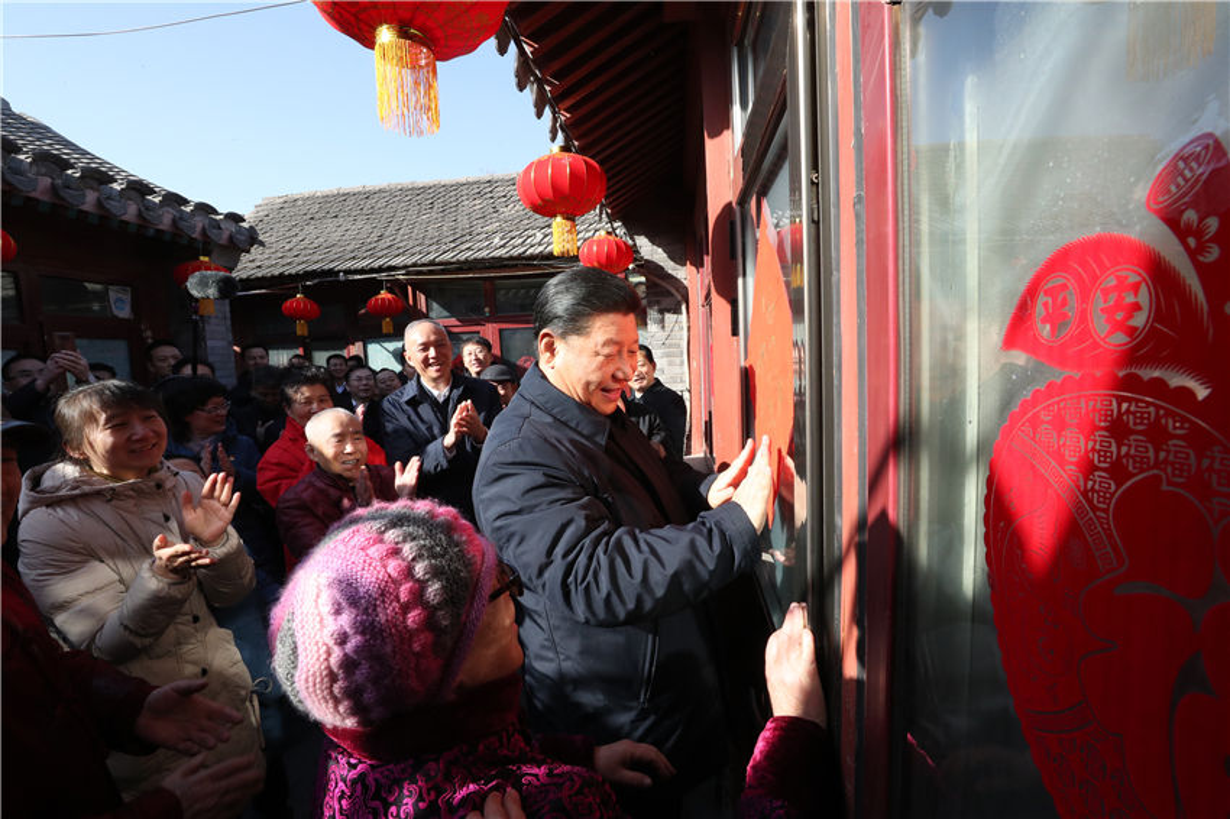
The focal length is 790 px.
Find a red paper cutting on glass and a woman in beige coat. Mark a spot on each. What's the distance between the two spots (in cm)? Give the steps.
Red paper cutting on glass: pixel (770, 349), depth: about 161.4 cm
Woman in beige coat: pixel (136, 560), depth: about 172.2 cm
Gap in the image plane: about 143.8 cm
Depth gap = 172.2 - 161.4 = 10.8 cm
Straight-line distance = sqrt(gap in the image plane^2 + depth gap^2) = sqrt(143.8^2 + 10.8^2) = 144.2 cm
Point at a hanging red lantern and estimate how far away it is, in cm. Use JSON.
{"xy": [562, 193], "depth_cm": 386.1}
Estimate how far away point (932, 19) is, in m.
0.857
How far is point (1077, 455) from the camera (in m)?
0.730
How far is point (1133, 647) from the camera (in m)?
0.696
